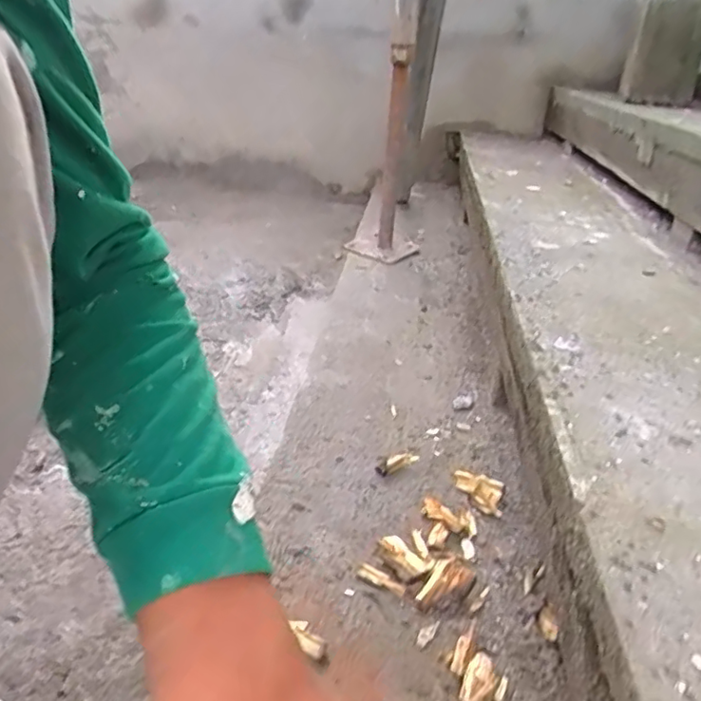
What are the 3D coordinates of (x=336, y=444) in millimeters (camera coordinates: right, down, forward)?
(-15, 99, 623)

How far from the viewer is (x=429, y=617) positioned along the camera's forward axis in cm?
43.9

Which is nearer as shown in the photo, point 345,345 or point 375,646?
point 375,646

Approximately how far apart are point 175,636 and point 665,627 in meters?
0.217

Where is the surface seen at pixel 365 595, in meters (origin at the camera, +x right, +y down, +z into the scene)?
(0.011, 0.189, 0.455)

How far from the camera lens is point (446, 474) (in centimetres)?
58.9

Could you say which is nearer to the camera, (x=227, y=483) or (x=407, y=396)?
(x=227, y=483)

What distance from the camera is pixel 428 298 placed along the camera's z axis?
998mm

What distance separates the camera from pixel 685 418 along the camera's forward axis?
42.6cm

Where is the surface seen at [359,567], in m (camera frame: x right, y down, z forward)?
(0.007, 0.175, 0.475)

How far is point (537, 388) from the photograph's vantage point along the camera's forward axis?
0.475m

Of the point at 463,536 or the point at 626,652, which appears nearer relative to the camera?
the point at 626,652

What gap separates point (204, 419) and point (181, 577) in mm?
77

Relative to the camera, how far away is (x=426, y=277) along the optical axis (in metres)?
1.048

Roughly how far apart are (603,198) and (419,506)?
791mm

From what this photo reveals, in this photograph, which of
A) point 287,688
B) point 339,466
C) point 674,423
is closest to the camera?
point 287,688

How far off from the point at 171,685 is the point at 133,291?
0.178 metres

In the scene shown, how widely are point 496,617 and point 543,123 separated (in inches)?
59.37

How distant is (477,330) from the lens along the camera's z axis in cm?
90.8

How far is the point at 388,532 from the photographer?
0.517 metres

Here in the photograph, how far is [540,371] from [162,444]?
318mm

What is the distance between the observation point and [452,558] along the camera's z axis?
1.608 feet

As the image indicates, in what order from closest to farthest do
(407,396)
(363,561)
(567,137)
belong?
1. (363,561)
2. (407,396)
3. (567,137)
